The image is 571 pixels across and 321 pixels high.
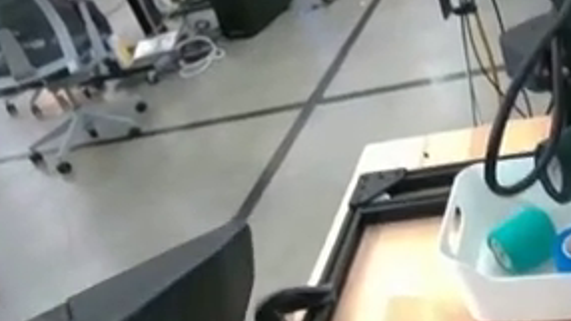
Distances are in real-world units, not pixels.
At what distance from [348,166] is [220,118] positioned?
1.129m

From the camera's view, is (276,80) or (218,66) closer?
(276,80)

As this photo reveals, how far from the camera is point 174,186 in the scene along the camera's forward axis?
3073mm

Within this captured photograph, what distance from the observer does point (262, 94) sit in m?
3.602

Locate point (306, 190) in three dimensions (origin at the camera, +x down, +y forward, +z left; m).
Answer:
(0.116, 2.583, -0.092)

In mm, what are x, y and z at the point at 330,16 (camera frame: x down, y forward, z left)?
(-967, 4355, -310)

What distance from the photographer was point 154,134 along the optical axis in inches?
145.50

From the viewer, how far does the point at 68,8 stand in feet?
11.608

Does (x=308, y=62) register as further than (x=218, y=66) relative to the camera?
No

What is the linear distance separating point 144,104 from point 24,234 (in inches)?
44.98

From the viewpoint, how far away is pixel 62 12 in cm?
352.4

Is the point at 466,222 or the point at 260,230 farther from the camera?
the point at 260,230

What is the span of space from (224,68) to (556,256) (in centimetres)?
383.9

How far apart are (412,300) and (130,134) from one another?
337.4 centimetres

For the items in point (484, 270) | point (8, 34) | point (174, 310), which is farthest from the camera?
point (8, 34)

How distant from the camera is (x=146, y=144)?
142.87 inches

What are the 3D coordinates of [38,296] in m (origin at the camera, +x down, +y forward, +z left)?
(0.508, 2.706, 0.901)

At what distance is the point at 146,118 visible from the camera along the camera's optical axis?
3.957m

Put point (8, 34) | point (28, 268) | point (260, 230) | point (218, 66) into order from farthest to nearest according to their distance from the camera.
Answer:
point (218, 66) > point (8, 34) > point (28, 268) > point (260, 230)

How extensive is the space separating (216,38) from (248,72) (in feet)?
2.773

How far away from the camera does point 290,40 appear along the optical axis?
423.7 centimetres

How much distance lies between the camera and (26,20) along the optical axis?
3463 millimetres

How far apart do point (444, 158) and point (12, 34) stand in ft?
10.394
